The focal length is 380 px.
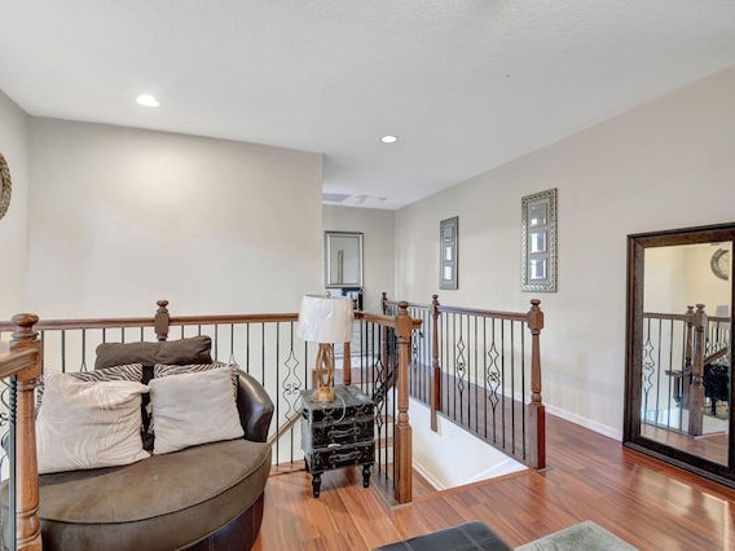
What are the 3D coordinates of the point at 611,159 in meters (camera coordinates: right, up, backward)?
(2.05, 0.98, -3.19)

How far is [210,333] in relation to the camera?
3.71 m

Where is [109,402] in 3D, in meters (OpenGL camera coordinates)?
(-1.17, -0.58, -1.71)

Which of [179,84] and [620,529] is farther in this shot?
[179,84]

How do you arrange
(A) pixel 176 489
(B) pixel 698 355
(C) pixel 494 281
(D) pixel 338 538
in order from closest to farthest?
(A) pixel 176 489 → (D) pixel 338 538 → (B) pixel 698 355 → (C) pixel 494 281

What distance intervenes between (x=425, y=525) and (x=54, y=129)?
411 centimetres

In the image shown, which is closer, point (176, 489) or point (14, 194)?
point (176, 489)

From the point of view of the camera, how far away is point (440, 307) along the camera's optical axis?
3.86 m

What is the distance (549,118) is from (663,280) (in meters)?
1.55

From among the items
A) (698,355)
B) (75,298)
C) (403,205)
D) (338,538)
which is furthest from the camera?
(403,205)

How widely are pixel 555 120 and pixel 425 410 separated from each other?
10.3ft

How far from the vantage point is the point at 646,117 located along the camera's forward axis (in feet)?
9.63

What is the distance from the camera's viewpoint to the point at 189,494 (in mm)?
1480

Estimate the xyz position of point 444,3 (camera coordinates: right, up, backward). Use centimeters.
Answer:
(38, 136, -189)

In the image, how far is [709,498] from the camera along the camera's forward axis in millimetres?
2242

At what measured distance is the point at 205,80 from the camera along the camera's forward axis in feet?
8.50

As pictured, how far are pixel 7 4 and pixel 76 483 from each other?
2.31 metres

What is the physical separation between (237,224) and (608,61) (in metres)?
3.26

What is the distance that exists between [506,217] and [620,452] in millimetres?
2513

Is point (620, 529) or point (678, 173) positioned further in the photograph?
point (678, 173)

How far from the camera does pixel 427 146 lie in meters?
3.87

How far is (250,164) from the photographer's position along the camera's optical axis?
3.83 metres

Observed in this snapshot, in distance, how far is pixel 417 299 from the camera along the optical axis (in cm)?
640
